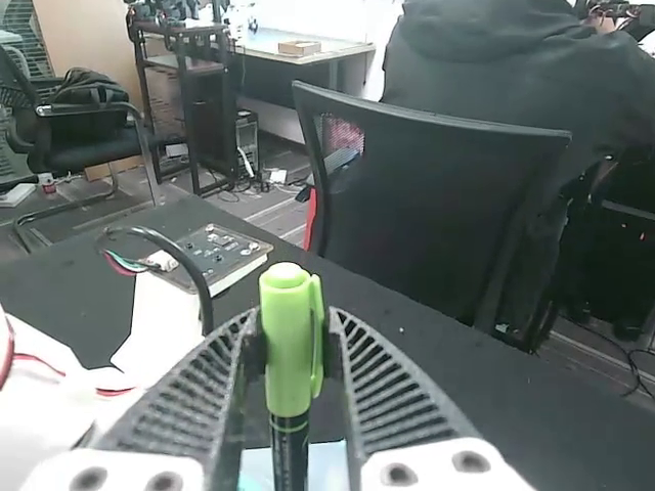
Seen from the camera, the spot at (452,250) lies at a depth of 74 centimeters.
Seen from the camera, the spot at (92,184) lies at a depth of 223 centimeters.
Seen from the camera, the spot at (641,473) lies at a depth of 37 centimeters.
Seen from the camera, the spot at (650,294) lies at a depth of 124 centimeters.
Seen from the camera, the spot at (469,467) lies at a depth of 8 centimeters.
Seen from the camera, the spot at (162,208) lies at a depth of 71 centimeters.
